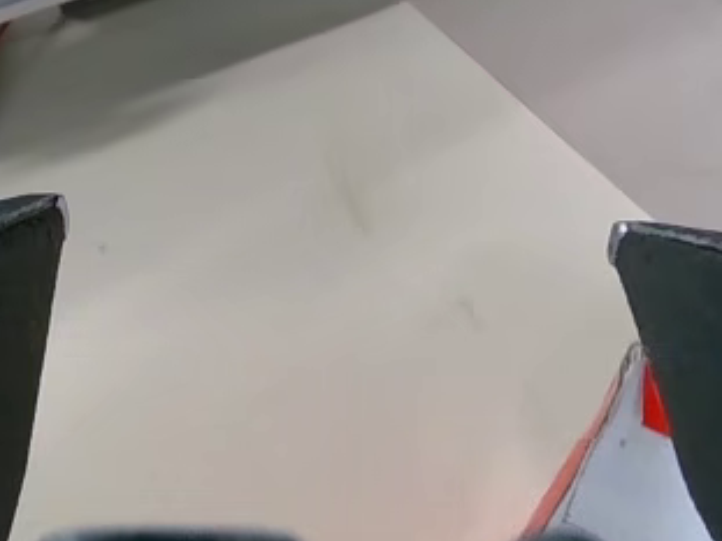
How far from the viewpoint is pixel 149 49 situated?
1.137 ft

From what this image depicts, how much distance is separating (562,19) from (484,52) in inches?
1.53

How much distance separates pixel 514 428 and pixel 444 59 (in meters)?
0.157

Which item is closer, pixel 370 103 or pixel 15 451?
pixel 15 451

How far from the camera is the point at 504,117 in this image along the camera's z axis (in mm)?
330

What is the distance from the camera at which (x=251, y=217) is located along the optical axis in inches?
11.77

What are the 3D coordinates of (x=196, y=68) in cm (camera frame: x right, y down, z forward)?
(-6.2, -7.7, 34.2)

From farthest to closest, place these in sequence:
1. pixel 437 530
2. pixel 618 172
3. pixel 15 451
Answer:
pixel 618 172
pixel 437 530
pixel 15 451

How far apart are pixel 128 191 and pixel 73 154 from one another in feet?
0.091

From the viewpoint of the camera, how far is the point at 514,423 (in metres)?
0.252

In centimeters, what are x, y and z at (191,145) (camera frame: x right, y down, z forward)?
(-5.9, -4.4, 31.8)

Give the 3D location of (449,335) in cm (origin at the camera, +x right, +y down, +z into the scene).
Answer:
(2.5, 1.8, 27.0)

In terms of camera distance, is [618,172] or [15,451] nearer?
[15,451]

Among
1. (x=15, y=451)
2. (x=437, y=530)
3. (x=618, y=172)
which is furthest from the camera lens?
(x=618, y=172)

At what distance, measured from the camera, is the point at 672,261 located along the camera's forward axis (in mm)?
96

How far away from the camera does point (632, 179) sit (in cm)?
31.2

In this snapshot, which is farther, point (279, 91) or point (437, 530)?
point (279, 91)

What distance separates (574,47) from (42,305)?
299mm

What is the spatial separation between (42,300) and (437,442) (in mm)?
169

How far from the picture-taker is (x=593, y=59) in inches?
13.81

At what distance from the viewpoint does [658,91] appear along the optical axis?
0.339m

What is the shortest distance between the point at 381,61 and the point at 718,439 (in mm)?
276

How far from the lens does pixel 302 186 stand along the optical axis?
12.11 inches
